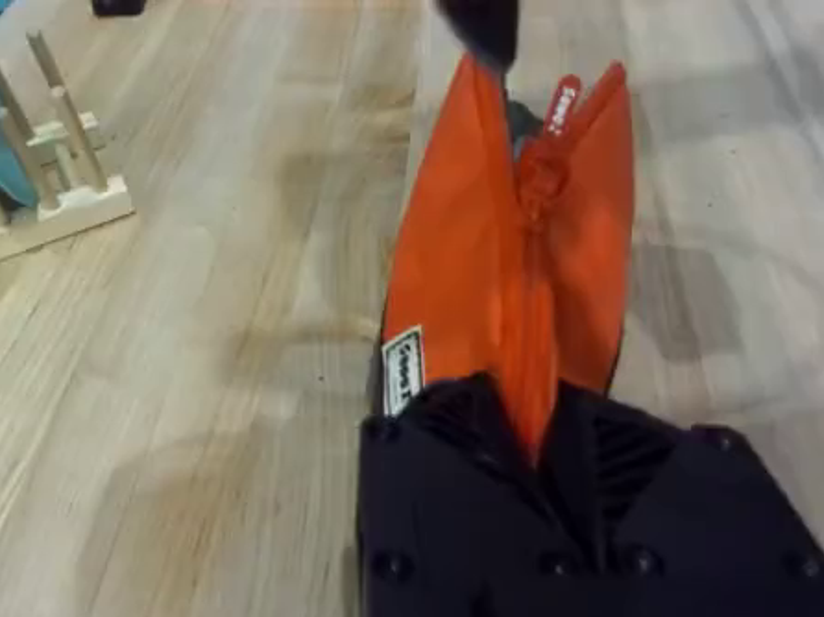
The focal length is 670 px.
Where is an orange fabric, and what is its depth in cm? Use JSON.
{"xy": [488, 266], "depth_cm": 20.0}
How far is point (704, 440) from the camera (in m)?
0.150
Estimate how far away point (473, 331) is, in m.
0.200
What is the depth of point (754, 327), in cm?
30.0
